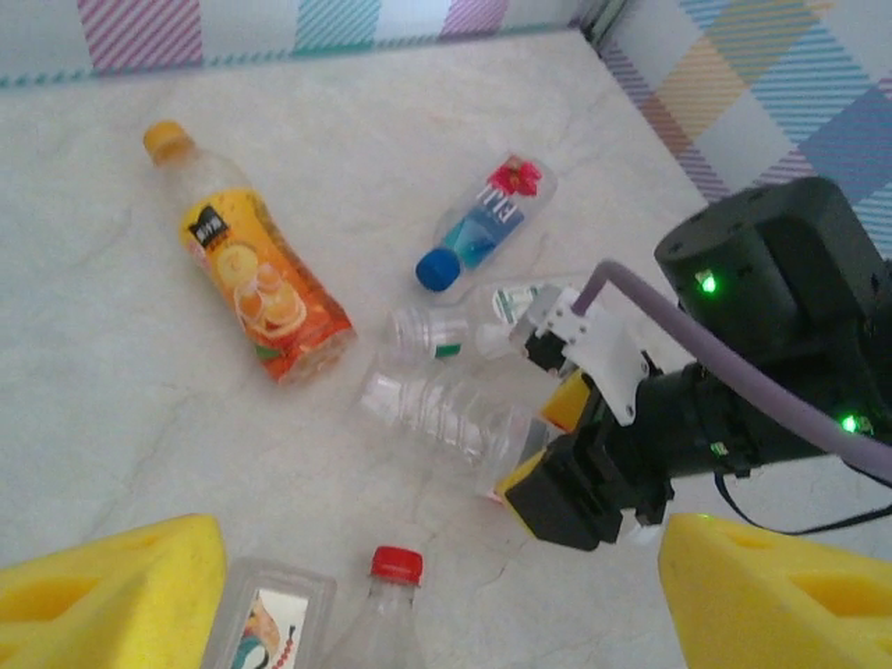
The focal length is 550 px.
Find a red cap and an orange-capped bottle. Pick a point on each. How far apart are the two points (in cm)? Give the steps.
Red cap: pixel (400, 565), depth ≈ 31.2 cm
Orange-capped bottle: pixel (298, 331), depth ≈ 33.6 cm
Offset across the image ≈ 14.8 cm
Depth offset = 33.6 - 31.2 = 2.4 cm
Distance = √(offset across the image² + depth offset²) = √(14.8² + 2.4²) = 15.0 cm
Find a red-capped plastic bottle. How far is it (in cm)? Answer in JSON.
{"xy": [379, 640], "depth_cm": 31.0}
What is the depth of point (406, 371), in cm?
41.2
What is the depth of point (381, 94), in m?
0.52
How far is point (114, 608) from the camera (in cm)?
6.4
